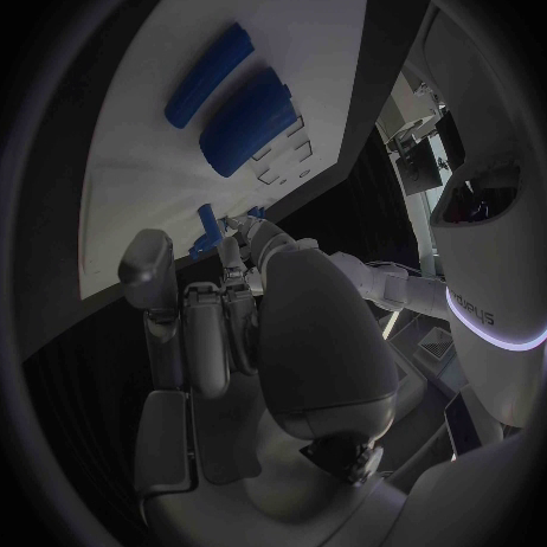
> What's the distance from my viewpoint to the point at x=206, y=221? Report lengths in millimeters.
168 mm
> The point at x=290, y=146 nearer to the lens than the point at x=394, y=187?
yes
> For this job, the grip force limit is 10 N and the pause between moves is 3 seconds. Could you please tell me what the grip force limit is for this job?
The grip force limit is 10 N.
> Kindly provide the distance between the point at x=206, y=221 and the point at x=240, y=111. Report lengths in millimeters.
114 mm
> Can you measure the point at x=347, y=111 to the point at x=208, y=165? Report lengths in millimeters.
177 mm
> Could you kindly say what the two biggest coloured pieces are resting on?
The pale tabletop
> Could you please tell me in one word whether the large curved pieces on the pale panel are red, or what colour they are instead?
Blue
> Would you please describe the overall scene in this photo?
A dark robotic hand and forearm fill the foreground, seen through a round fisheye view. Beyond them is a pale work surface holding several coloured objects, and a white robot body with a glowing ring is on the right. The surroundings are mostly dark, with some equipment in the background.
